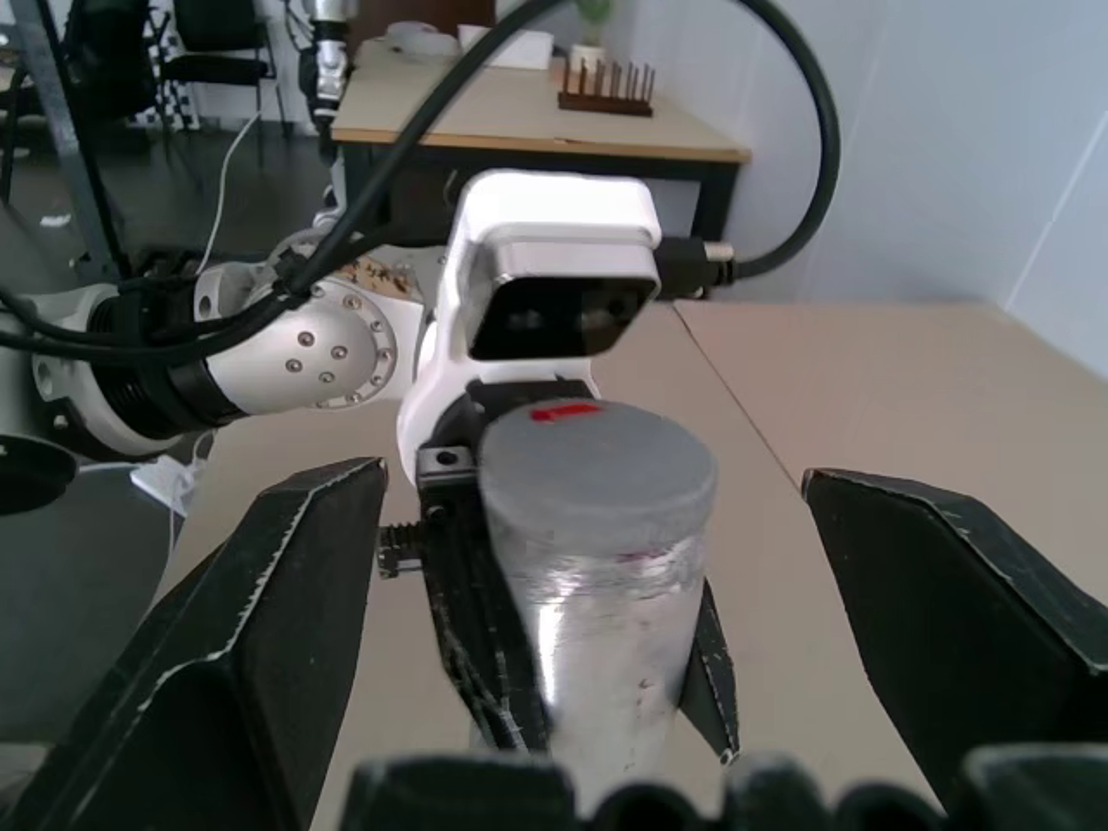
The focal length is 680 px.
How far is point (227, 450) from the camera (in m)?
0.448
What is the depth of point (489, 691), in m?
0.117
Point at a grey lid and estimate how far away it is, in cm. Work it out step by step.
Pixel: (599, 468)
Edge pixels: (480, 476), (715, 476)
Size in pixels = 715 - 480 = 235 px
Physical size ≈ 4.1 cm
Distance = focal length * physical size / size in pixels = 680 * 4.1 / 235 = 11.9 cm
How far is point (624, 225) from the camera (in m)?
0.146
